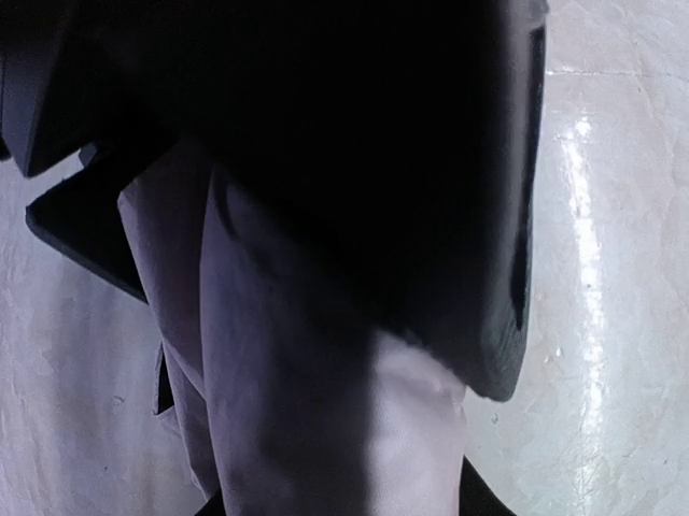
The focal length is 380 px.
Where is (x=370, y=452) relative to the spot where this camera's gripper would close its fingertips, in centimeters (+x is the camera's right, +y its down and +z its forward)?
(0.2, -2.4, -4.6)

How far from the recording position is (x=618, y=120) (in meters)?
0.101

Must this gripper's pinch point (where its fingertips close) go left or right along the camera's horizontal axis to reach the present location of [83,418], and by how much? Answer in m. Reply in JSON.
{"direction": "left", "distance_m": 0.119}

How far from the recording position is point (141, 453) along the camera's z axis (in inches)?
4.78

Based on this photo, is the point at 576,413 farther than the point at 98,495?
No

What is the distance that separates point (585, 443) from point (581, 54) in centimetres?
13.3

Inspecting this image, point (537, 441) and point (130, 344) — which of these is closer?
point (537, 441)

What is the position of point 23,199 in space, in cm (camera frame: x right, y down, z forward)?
(-19.8, -3.6, 17.3)

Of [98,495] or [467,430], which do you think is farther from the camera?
[98,495]

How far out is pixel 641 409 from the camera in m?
0.084

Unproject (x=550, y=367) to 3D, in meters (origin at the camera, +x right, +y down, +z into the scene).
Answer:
(0.059, 0.031, 0.095)

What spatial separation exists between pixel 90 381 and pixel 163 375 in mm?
47

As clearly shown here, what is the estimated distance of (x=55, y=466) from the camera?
0.133 m

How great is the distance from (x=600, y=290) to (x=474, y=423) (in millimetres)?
54

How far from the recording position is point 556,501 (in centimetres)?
8.6

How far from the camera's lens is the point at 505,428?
0.095m

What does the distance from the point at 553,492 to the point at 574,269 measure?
0.068m

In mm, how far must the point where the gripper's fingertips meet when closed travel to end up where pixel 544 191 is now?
93

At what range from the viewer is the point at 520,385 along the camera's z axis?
0.316 ft

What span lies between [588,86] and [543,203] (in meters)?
0.051

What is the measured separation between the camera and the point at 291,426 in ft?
0.170

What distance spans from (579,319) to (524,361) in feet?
0.068

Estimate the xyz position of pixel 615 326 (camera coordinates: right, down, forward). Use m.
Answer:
(0.080, 0.020, 0.092)

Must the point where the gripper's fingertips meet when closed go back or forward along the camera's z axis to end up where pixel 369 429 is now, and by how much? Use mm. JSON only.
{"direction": "back", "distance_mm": 45}

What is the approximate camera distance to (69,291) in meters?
0.146
